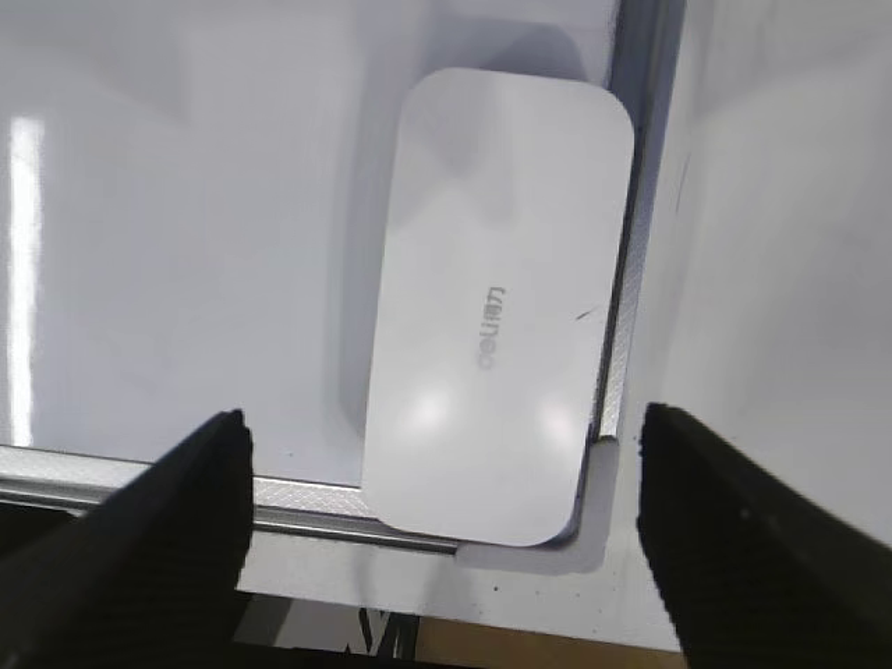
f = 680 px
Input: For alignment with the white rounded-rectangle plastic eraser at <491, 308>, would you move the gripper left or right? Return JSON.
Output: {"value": "right"}
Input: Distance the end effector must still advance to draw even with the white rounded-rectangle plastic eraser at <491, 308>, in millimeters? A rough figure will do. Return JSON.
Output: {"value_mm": 64}
